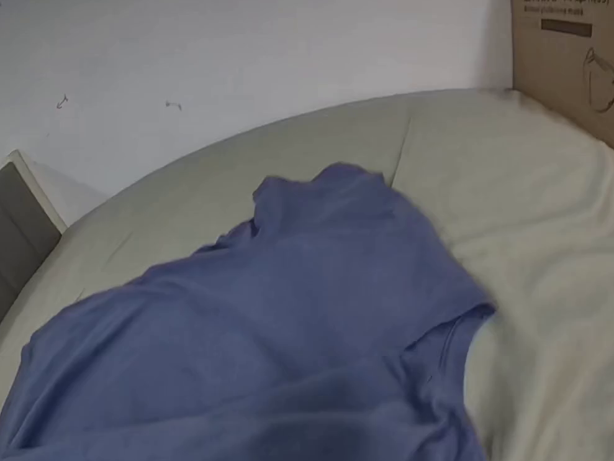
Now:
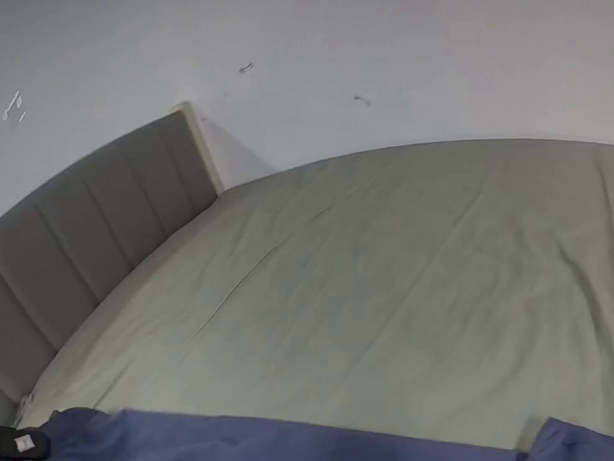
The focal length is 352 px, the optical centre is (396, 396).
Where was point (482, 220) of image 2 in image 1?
[251, 215]
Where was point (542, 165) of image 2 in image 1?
[347, 129]
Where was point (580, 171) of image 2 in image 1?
[387, 126]
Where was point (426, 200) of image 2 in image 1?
[209, 205]
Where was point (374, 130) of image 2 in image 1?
[191, 131]
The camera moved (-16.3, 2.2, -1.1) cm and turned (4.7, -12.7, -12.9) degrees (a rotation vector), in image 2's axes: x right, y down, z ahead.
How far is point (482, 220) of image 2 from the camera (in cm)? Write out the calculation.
Match in image 1: (251, 215)
Lens distortion: too large to triangulate
Estimated depth ≈ 44.7 cm
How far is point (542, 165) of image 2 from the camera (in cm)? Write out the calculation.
Match in image 1: (347, 129)
Lens distortion: too large to triangulate
Estimated depth ≈ 59.1 cm
